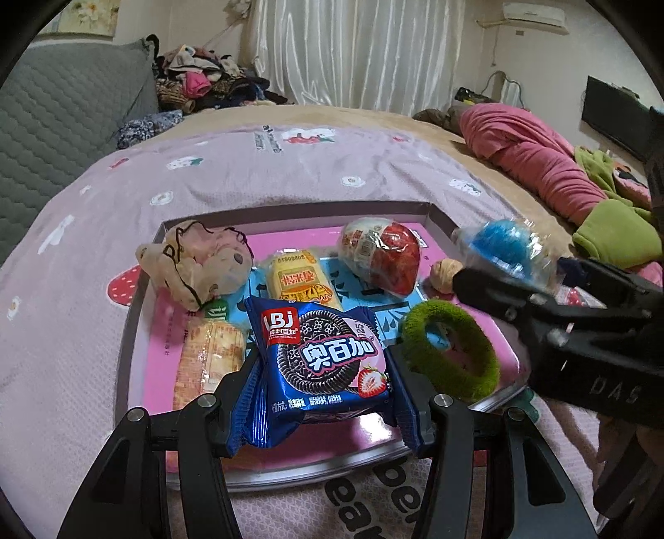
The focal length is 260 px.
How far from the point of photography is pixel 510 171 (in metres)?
0.60

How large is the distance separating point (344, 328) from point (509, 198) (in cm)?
58.1

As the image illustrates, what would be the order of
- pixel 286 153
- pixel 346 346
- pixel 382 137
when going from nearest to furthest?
pixel 346 346, pixel 286 153, pixel 382 137

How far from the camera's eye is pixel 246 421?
78 millimetres

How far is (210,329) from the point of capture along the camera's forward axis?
0.465ft

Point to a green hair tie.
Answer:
[452,353]

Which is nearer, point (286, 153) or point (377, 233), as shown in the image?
point (377, 233)

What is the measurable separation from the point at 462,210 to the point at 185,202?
0.39 meters

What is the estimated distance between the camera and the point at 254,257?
0.744ft

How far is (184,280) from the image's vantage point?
0.14 meters

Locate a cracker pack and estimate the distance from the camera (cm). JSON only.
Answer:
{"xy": [207, 365], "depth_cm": 12.7}

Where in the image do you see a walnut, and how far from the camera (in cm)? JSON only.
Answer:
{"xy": [442, 273], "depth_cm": 20.6}

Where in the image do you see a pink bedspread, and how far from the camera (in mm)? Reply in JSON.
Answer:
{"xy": [124, 199], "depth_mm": 288}

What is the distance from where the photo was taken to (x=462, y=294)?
4.60 inches

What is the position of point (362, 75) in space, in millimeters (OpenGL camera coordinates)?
(330, 1985, -1826)

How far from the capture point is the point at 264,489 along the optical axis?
0.09m

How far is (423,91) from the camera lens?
2075 millimetres

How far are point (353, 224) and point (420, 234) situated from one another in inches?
4.28

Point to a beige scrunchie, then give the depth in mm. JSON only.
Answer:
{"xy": [194, 261], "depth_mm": 161}

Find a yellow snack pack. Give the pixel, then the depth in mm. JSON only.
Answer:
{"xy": [301, 279], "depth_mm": 177}

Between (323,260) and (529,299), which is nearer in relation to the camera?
(529,299)

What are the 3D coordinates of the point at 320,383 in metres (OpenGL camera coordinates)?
(-0.003, -0.036, -0.089)
